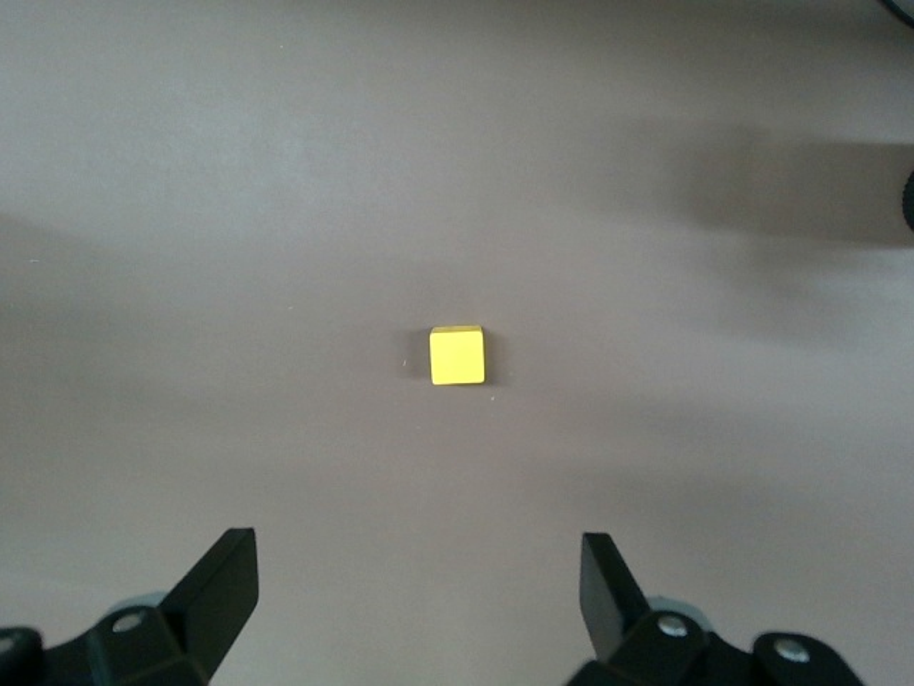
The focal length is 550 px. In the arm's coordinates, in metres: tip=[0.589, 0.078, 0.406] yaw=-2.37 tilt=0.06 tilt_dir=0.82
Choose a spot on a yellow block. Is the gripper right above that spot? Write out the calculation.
Yellow block: pixel (454, 346)
Going straight down, the gripper lands at: (468, 362)
Error right in the image: about -0.013 m
Error up in the image: about 0.015 m
Image right, in the arm's axes = (cos(yaw), sin(yaw)) = (cos(-2.37), sin(-2.37)) = (-0.717, -0.697)
Image up, in the arm's axes = (-sin(yaw), cos(yaw)) = (0.697, -0.717)
Move = error right * image right + error up * image up = -0.013 * (-0.717, -0.697) + 0.015 * (0.697, -0.717) = (0.020, -0.002) m
Target = tip + move = (0.589, 0.078) + (0.020, -0.002) = (0.609, 0.076) m
Distance to move = sqrt(0.020^2 + (-0.002)^2) = 0.02010 m
Lined up (within 0.02 m)? 0.02010 >= 0.02, so no
